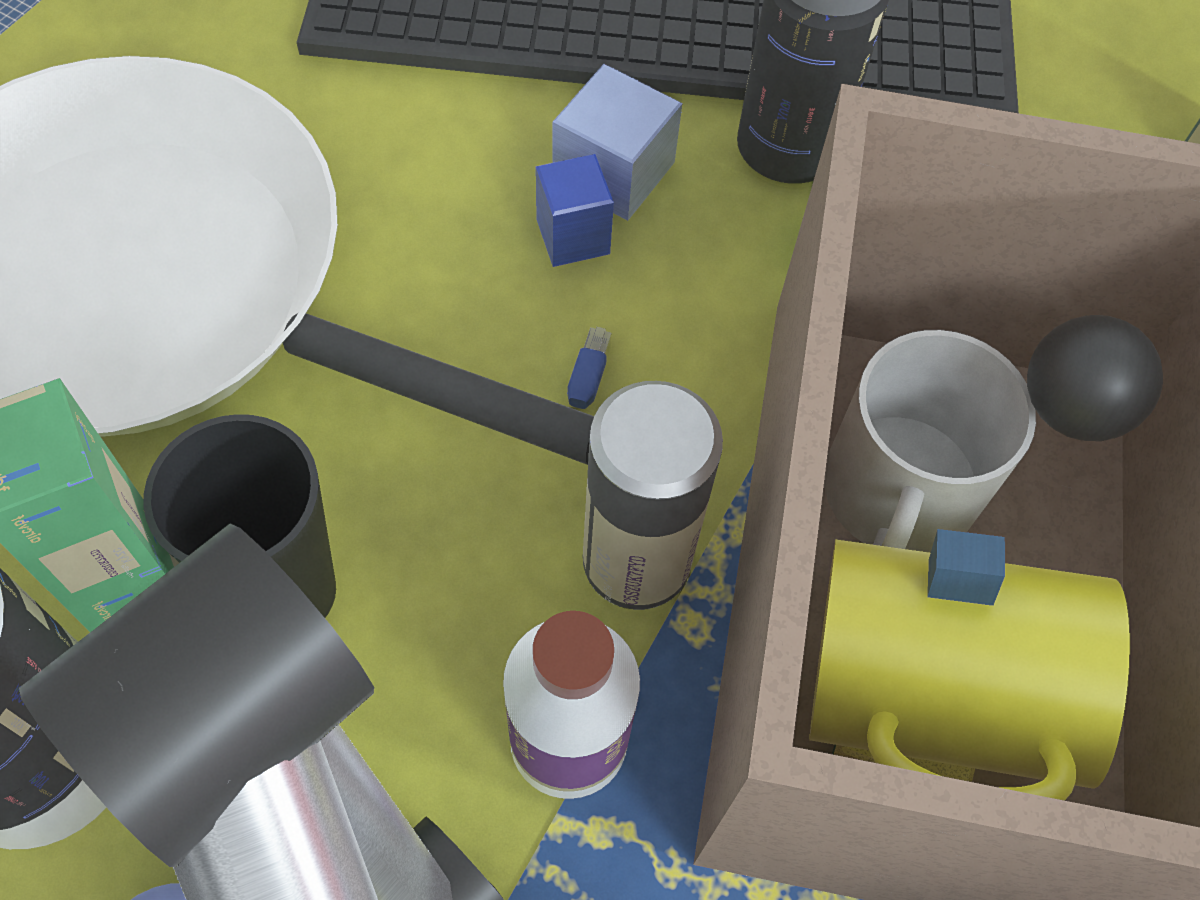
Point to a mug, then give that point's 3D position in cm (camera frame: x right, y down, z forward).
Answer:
[973,670], at (14.2, 8.4, 47.2)

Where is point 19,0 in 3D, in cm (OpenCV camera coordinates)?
(-78.8, -61.0, 168.1)

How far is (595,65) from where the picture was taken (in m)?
0.74

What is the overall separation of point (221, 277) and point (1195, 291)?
0.49 meters

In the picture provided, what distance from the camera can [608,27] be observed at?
2.465 ft

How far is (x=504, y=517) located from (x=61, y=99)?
34.9cm

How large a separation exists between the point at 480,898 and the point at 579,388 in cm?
28.7

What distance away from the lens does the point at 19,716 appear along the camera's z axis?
446mm

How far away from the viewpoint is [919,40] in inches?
29.75

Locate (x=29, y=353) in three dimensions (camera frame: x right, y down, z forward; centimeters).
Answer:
(-29.8, -5.0, 64.7)

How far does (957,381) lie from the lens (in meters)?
0.60

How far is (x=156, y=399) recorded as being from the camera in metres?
0.64

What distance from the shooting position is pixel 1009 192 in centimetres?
55.0

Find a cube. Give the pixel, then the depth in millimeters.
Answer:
[620, 134], 668 millimeters

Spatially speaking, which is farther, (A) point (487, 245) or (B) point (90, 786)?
(A) point (487, 245)

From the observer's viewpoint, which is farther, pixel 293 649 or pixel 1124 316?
pixel 1124 316

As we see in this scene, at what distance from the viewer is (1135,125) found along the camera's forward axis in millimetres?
753

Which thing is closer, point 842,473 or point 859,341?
point 842,473

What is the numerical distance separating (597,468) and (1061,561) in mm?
265
